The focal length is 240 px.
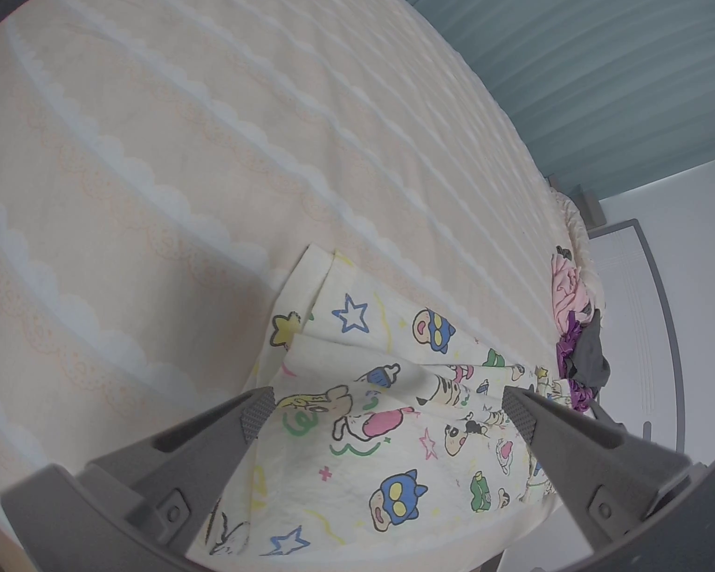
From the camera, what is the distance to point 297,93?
0.181 meters

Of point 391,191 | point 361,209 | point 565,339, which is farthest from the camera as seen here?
point 565,339

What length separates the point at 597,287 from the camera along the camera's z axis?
80.3cm

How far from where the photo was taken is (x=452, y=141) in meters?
0.339

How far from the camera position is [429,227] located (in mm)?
244

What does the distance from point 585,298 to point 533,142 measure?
1170 millimetres

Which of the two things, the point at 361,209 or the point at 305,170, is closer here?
the point at 305,170

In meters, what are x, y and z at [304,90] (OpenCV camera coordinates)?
(-0.055, -0.181, 0.186)

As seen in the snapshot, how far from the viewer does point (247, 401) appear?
0.255ft

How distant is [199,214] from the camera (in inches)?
4.89

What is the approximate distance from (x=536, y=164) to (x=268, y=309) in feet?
5.868

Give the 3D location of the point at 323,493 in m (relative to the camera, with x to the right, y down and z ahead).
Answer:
(-0.022, 0.113, 0.109)

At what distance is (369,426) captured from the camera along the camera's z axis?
0.139 metres

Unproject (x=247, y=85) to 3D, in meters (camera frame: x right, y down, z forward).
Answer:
(-0.096, -0.162, 0.154)

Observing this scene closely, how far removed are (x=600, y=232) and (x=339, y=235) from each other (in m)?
1.833

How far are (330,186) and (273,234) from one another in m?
0.064

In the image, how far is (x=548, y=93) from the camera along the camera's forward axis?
80.4cm

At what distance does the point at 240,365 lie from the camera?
12.1 cm

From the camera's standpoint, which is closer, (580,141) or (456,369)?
(456,369)

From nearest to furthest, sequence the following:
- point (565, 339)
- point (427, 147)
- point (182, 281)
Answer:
point (182, 281) → point (427, 147) → point (565, 339)

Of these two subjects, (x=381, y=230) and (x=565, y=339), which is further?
(x=565, y=339)

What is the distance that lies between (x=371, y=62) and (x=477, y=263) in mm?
324

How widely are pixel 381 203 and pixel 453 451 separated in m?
0.228
